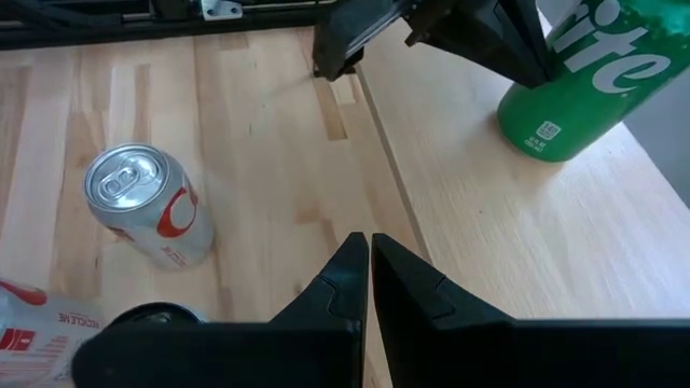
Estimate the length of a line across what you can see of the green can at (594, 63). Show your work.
Physical size: about 6.5 cm
Edges: (562, 23), (631, 110)
Size in the image = sqrt((631 - 562)^2 + (110 - 23)^2) = 111 px
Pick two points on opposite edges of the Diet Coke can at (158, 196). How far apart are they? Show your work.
Physical size: about 6.3 cm
Edges: (126, 240), (181, 166)
Size in the image = sqrt((181 - 126)^2 + (240 - 166)^2) = 92 px
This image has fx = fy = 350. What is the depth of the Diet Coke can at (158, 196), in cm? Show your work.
Distance from the camera = focal length * physical size / size in the image = 350 * 6.3 / 92 = 24.0 cm
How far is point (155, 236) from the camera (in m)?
0.252
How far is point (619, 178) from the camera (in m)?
0.246
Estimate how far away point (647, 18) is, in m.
0.161
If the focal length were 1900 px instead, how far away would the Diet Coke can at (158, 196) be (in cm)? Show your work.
Distance from the camera = focal length * physical size / size in the image = 1900 * 6.3 / 92 = 130.1 cm
